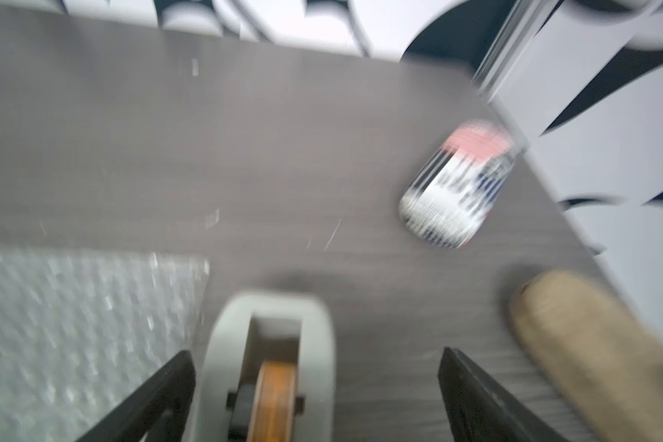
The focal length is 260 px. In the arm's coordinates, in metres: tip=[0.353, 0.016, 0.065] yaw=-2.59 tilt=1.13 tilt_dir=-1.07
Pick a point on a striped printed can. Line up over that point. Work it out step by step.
Striped printed can: at (455, 189)
Where the gripper would land: (324, 365)
Gap right in the image ≈ 0.095 m
Gap up in the image ≈ 0.109 m
Image right, in the arm's axes = (cos(yaw), sin(yaw)) = (cos(-2.59), sin(-2.59)) = (-0.852, -0.524)
Image up, in the arm's axes = (-sin(yaw), cos(yaw)) = (0.524, -0.852)
Move = gap right × image right + gap up × image up = 0.095 × (-0.852, -0.524) + 0.109 × (0.524, -0.852) = (-0.024, -0.143) m
New position = tip + move = (0.353, 0.016) + (-0.024, -0.143) = (0.329, -0.127) m
Length of the move = √((-0.024)² + (-0.143)²) = 0.145 m
Lined up before the move (within 0.02 m)? 0.145 ≥ 0.02, so no
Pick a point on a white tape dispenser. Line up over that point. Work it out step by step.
White tape dispenser: at (224, 340)
Where the gripper would land: (324, 365)
Gap right in the image ≈ -0.040 m
Gap up in the image ≈ 0.008 m
Image right, in the arm's axes = (cos(yaw), sin(yaw)) = (cos(-2.59), sin(-2.59)) = (-0.852, -0.524)
Image up, in the arm's axes = (-sin(yaw), cos(yaw)) = (0.524, -0.852)
Move = gap right × image right + gap up × image up = -0.040 × (-0.852, -0.524) + 0.008 × (0.524, -0.852) = (0.038, 0.014) m
New position = tip + move = (0.353, 0.016) + (0.038, 0.014) = (0.391, 0.030) m
Length of the move = √(0.038² + 0.014²) = 0.040 m
Lined up before the move (within 0.02 m)? 0.040 ≥ 0.02, so no
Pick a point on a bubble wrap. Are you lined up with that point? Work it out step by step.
Bubble wrap: at (68, 320)
Where the gripper would land: (324, 365)
Gap right in the image ≈ -0.134 m
Gap up in the image ≈ 0.024 m
Image right, in the arm's axes = (cos(yaw), sin(yaw)) = (cos(-2.59), sin(-2.59)) = (-0.852, -0.524)
Image up, in the arm's axes = (-sin(yaw), cos(yaw)) = (0.524, -0.852)
Move = gap right × image right + gap up × image up = -0.134 × (-0.852, -0.524) + 0.024 × (0.524, -0.852) = (0.127, 0.050) m
New position = tip + move = (0.353, 0.016) + (0.127, 0.050) = (0.480, 0.066) m
Length of the move = √(0.127² + 0.050²) = 0.136 m
Lined up (within 0.02 m)? 0.136 ≥ 0.02, so no
